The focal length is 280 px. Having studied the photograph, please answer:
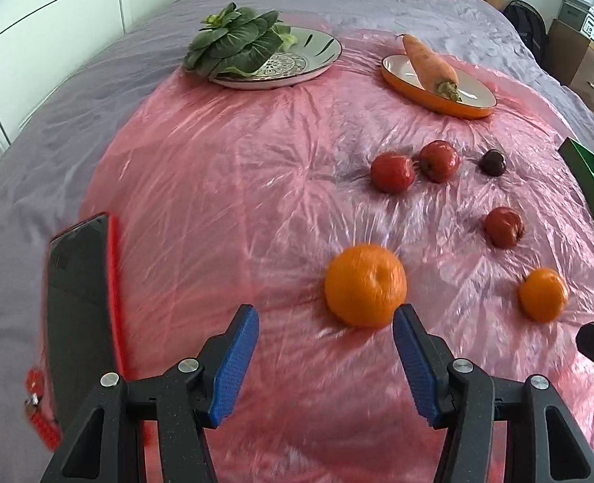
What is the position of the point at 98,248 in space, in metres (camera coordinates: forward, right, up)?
(0.159, -0.136, -0.005)

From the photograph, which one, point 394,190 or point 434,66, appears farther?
point 434,66

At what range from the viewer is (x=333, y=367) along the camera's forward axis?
0.124 metres

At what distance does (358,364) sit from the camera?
12.5 centimetres

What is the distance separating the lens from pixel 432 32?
1.620ft

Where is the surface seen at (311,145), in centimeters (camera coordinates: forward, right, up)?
(21.1, 1.0, 7.4)

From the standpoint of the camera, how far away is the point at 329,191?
0.613ft

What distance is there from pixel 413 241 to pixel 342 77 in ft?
0.766

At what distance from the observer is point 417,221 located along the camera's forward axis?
0.182m

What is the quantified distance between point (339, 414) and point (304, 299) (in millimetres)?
61

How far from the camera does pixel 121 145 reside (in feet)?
0.666

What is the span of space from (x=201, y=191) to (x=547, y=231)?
0.913ft

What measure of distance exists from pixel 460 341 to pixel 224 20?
366 millimetres

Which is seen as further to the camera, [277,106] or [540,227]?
[277,106]

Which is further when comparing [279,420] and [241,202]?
[241,202]

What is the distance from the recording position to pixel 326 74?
0.969 feet

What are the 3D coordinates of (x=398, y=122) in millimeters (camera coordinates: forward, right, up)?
(244, 96, 115)

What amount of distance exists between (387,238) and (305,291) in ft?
0.213

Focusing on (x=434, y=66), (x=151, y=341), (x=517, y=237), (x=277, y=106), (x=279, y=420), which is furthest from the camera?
(x=434, y=66)

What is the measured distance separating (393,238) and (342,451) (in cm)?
12.8

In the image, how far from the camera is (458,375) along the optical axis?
0.065m

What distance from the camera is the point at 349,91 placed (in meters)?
0.272

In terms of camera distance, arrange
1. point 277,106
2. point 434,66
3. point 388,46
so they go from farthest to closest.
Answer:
1. point 388,46
2. point 434,66
3. point 277,106
